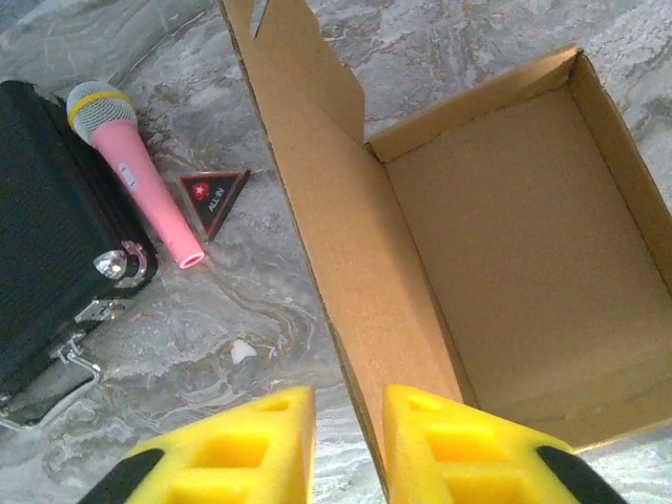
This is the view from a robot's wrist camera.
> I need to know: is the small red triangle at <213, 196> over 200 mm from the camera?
Yes
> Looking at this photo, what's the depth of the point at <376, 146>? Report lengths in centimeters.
~27.9 cm
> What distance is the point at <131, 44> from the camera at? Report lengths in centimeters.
~38.3 cm
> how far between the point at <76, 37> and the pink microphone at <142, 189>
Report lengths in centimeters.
~20.4 cm
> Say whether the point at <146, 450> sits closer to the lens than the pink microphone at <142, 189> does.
Yes
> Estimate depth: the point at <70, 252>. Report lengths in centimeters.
~29.7 cm
